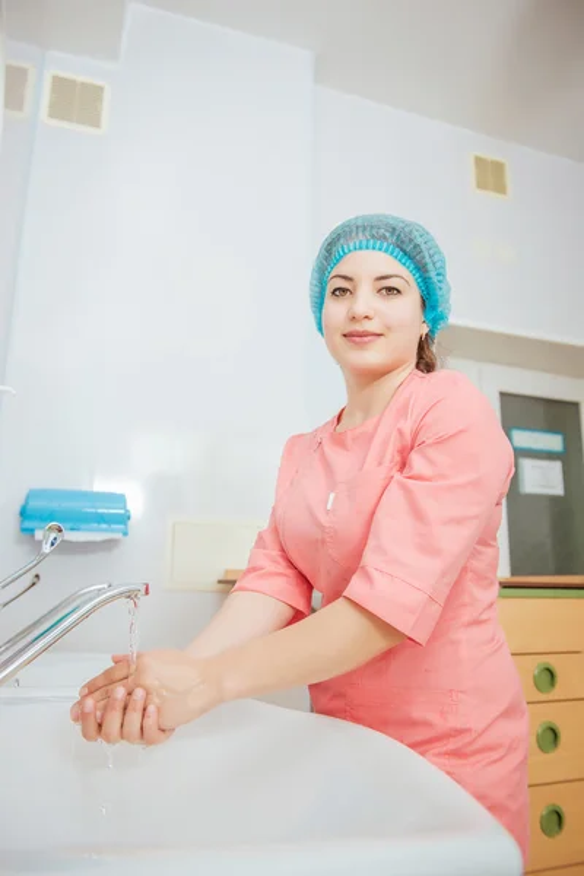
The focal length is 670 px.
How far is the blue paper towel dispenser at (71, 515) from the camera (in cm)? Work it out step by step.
Edge pixels: (19, 513), (130, 518)
Physical span ≈ 28.8 cm
Span in pixels = √((130 − 19)² + (518 − 513)²) = 111 px
Distance = focal length × physical span / span in pixels = 670 × 28.8 / 111 = 173.8 cm
